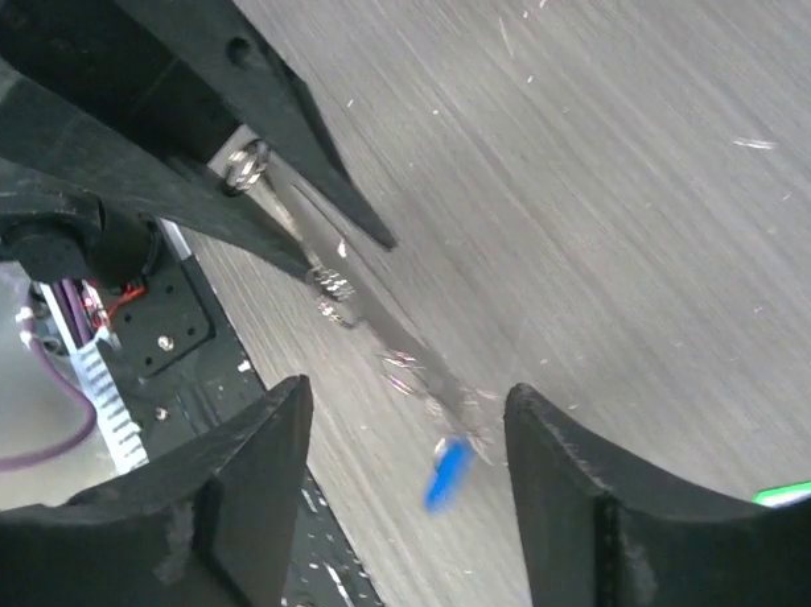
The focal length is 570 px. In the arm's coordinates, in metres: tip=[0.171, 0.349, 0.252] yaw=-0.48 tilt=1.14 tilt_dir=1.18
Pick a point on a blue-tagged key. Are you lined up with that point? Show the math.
Blue-tagged key: pixel (457, 451)
Spot straight below the gripper: (482, 439)
Error right in the picture ≈ -0.016 m
Error up in the picture ≈ -0.007 m
Picture right, in the arm's axes = (cos(yaw), sin(yaw)) = (cos(-0.48), sin(-0.48)) = (0.887, -0.462)
Picture up, in the arm's axes = (-sin(yaw), cos(yaw)) = (0.462, 0.887)
Move = error right * picture right + error up * picture up = -0.016 * (0.887, -0.462) + (-0.007) * (0.462, 0.887) = (-0.017, 0.001) m
New position = tip + move = (0.171, 0.349) + (-0.017, 0.001) = (0.154, 0.350) m
Length of the move = sqrt((-0.017)^2 + 0.001^2) = 0.017 m
Lined up (within 0.02 m)? 0.017 < 0.02, so yes
